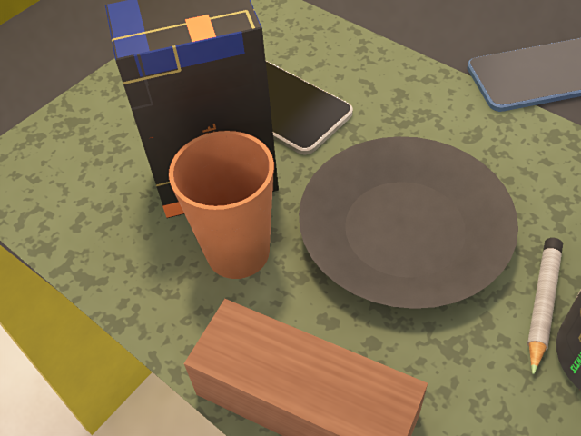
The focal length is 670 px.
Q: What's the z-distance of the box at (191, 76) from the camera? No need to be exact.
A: About 46 centimeters.
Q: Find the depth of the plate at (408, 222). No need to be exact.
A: About 54 centimeters.
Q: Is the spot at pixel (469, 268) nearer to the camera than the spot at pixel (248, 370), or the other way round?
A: The spot at pixel (248, 370).
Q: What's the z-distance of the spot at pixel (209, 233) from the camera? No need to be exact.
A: About 47 centimeters.
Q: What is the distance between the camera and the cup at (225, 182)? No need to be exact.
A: About 51 centimeters.
